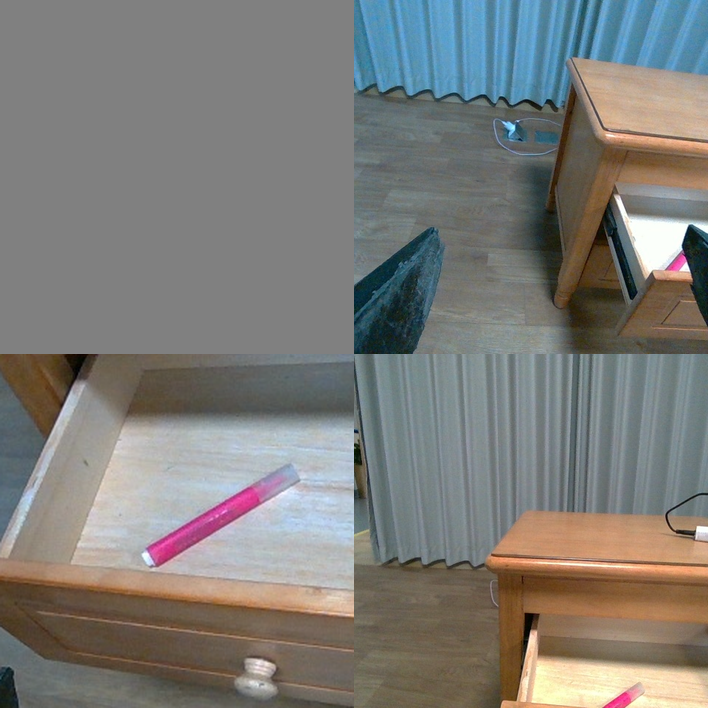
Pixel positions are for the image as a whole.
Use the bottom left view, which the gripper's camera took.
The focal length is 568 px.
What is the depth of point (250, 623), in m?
0.280
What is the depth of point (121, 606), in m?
0.298
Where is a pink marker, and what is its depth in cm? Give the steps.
Location: (219, 515)
Endpoints: (144, 562), (295, 470)
Size in the image = sqrt((295 - 144)**2 + (562 - 470)**2) = 177 px
Real size ~ 12.8 cm
Depth = focal length * real size / size in the image = 568 * 12.8 / 177 = 41.1 cm
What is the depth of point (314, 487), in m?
0.410
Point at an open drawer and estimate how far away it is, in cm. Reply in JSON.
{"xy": [164, 620], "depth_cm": 30.2}
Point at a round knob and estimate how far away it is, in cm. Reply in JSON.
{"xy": [258, 674], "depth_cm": 31.3}
